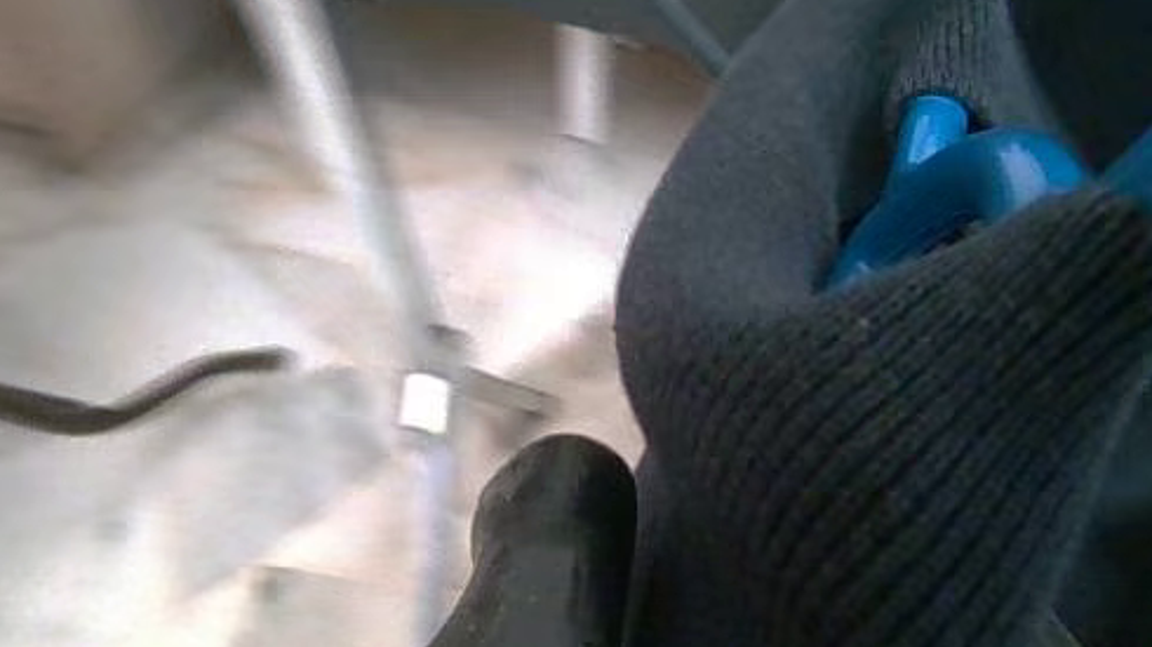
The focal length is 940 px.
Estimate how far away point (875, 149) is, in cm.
10.2
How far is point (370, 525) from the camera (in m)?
0.84
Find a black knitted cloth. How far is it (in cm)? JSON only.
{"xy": [871, 471], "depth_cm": 5.4}
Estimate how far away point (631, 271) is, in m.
0.08
